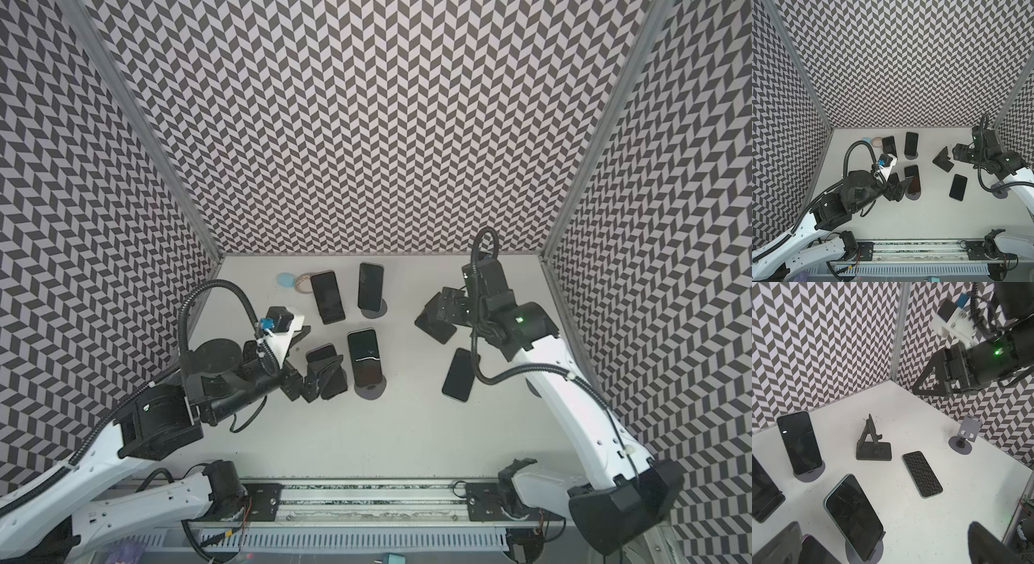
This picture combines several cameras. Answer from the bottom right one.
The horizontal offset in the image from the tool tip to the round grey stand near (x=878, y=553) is 0.3 centimetres to the left.
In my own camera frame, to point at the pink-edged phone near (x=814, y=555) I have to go down.
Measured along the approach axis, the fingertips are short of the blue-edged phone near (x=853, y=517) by 15.4 centimetres.
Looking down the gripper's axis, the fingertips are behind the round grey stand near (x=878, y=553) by 16.7 centimetres.
